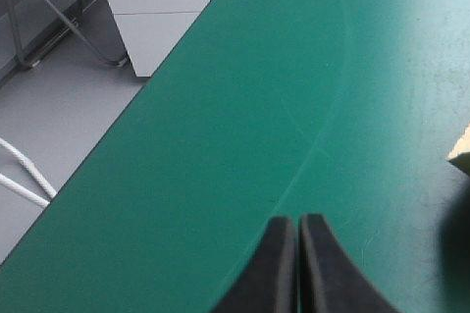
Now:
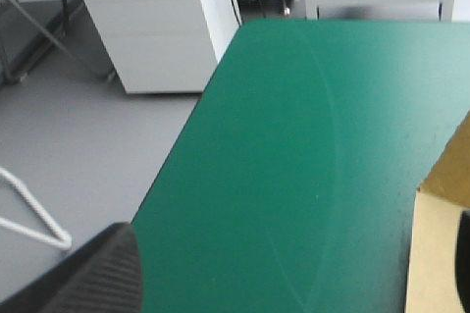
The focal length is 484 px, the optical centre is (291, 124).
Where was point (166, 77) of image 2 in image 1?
hidden
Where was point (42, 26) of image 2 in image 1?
[57, 9]
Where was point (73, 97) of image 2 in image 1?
[84, 78]
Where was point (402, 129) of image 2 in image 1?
[414, 13]
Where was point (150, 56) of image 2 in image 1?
[162, 35]
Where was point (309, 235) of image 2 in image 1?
[319, 92]
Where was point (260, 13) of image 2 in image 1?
hidden
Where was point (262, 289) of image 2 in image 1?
[271, 131]
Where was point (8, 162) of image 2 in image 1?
[18, 136]
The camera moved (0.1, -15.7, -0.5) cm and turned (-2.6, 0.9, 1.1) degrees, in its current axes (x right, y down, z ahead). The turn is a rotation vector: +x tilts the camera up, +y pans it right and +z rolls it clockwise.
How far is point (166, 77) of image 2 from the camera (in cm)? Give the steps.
In image 1: hidden, so can't triangulate
Estimated depth ≈ 189.4 cm
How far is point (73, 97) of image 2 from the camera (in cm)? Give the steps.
In image 1: (84, 78)
Lens distortion: small
Corrected for the turn = (84, 78) rotated by (2.6, -0.9, -1.1) degrees = (73, 59)
Parallax in y = 59 − 97 = -38 px
Pixels from centre = 59 − 124 = -65 px
Depth = (focal length × move down − pixels from centre × move ahead) ÷ parallax = (484 × (-15.7) − (-65) × (-0.5)) ÷ (-38) = (-7598.8 − 32.5) ÷ (-38) = -7631.3 ÷ (-38) = 200.8 cm
